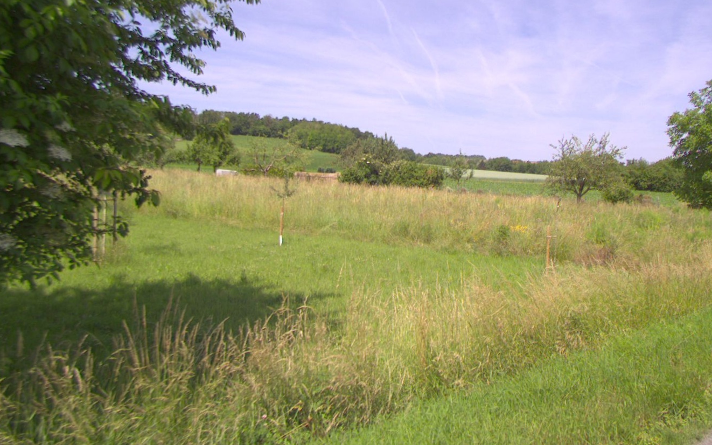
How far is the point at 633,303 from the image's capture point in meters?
8.06

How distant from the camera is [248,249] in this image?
1607 centimetres

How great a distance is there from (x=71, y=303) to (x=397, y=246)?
988cm

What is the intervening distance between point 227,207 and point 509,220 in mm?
11289

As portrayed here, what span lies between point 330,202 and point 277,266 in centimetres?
1229

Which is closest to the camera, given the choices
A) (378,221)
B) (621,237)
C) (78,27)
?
(78,27)

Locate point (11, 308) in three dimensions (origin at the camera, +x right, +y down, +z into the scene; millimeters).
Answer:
(-5773, 1391, 9369)

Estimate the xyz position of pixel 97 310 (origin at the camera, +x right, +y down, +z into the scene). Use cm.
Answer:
(-441, 143, 945)

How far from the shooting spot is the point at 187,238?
1768cm

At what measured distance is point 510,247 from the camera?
1606cm

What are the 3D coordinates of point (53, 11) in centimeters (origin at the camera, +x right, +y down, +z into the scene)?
(-151, -102, 274)

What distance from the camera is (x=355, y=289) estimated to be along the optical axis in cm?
1116

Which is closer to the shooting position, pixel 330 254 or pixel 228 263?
pixel 228 263

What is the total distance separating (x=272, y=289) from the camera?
11.2 m

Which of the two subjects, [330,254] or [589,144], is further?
[589,144]

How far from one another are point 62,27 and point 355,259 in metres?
12.0

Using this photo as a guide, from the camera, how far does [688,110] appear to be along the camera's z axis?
107 ft

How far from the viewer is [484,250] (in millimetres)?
16177

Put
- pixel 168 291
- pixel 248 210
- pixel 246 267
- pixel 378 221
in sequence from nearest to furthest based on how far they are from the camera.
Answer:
pixel 168 291, pixel 246 267, pixel 378 221, pixel 248 210

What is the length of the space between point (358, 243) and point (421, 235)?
2.15m

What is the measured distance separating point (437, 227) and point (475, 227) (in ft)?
4.21

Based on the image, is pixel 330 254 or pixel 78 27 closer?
pixel 78 27

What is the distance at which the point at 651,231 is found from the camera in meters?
17.7
